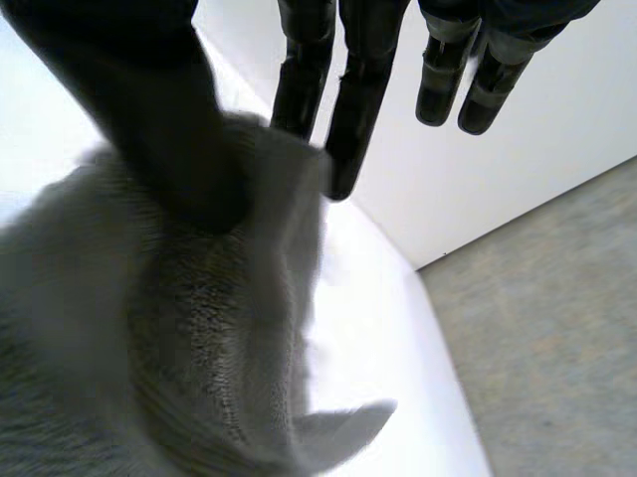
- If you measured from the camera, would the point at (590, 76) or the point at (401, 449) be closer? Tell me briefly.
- The point at (401, 449), I think.
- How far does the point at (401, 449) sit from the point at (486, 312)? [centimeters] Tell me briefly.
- About 41.6 cm.
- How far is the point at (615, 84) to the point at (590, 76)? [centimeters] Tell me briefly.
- About 5.1 cm.
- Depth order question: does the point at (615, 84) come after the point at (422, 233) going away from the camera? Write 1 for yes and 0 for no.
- 0
